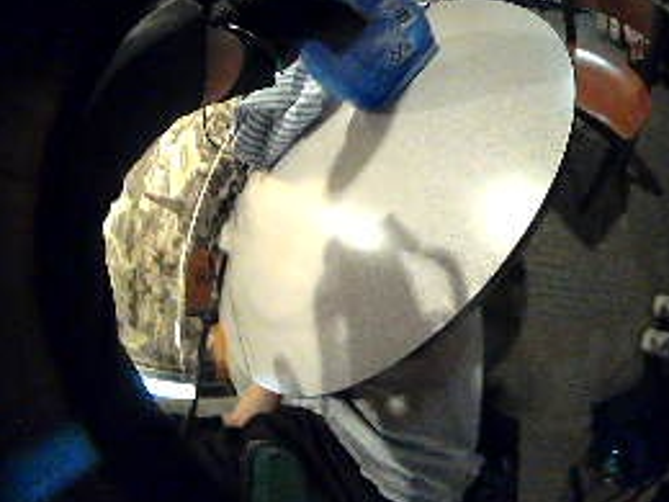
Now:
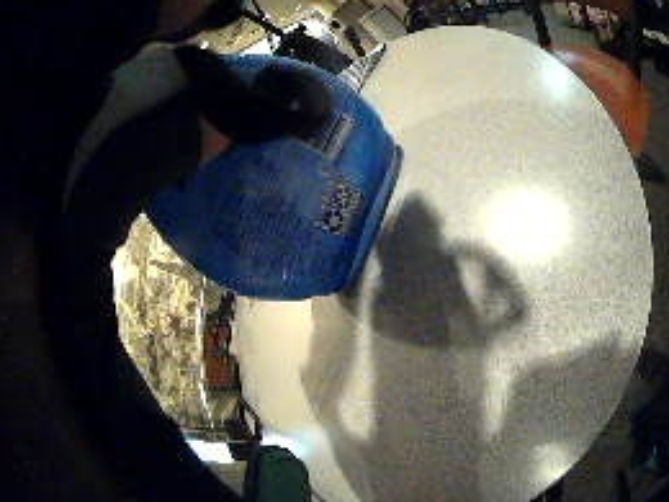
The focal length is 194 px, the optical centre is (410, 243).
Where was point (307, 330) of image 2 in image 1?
[334, 150]
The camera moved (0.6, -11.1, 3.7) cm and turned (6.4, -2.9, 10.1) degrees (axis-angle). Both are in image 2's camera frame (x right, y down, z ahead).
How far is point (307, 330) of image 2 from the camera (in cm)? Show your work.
Match in image 1: (334, 150)
Lens distortion: too large to triangulate
Depth by eye: about 12.0 cm
